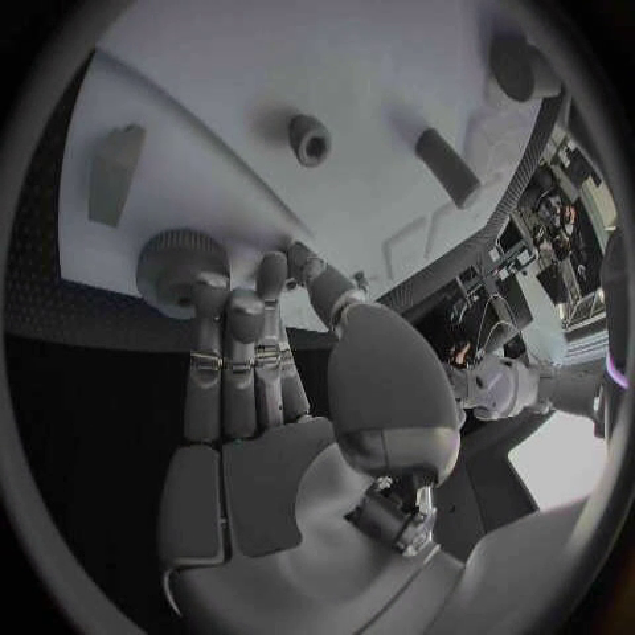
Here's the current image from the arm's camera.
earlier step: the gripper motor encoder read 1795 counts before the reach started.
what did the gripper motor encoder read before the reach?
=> it read 1795 counts.
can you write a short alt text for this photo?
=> a fisheye view of a robot hand reaching toward small parts on a pale surface.
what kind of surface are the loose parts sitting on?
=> they're on a smooth, pale, whitish surface.
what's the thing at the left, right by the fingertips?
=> it's a round, gear-like part with ridges around its edge.
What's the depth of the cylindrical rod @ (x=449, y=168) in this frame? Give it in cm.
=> 5.8 centimeters
